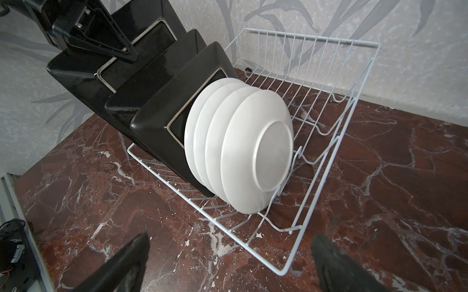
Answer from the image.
Q: Which way in the frame, right or left, does the outermost black plate at column 158, row 122 need to be nudged to align with the gripper?
A: Right
Q: Which side of the image would the round white plate at column 257, row 143 move toward on its way to the outermost black plate at column 158, row 122, the left or the right?
A: Left
Q: Should the gripper go down or up in the frame to narrow its gap to the outermost black plate at column 158, row 122?
A: Up
